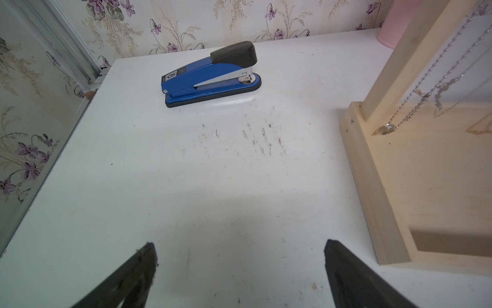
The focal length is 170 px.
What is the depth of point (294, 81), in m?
0.287
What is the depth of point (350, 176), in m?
0.188
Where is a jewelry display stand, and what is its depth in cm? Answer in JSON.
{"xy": [422, 168], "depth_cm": 18.4}
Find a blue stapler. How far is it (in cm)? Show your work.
Position in the image: (221, 75)
Edges: (161, 83), (252, 65)
Apparent span = √((252 - 161)² + (83 - 65)²) = 93 px
Actual span ≈ 13.5 cm
Depth = focal length × actual span / apparent span = 170 × 13.5 / 93 = 24.7 cm
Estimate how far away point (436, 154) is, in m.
0.192
